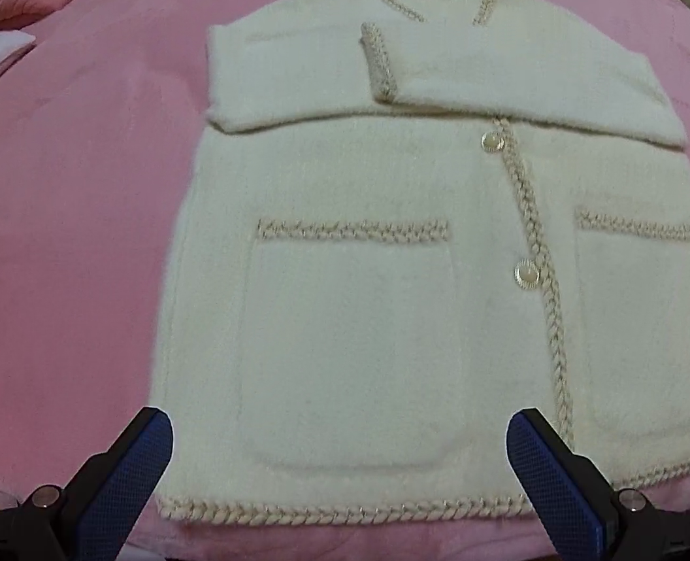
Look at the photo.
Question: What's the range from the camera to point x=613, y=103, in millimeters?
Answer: 306 millimeters

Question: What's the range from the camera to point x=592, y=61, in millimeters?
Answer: 331 millimeters

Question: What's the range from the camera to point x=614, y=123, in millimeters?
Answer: 295 millimeters

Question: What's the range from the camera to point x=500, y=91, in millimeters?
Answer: 310 millimeters

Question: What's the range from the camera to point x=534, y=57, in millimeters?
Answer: 332 millimeters

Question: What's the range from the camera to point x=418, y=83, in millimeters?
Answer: 316 millimeters

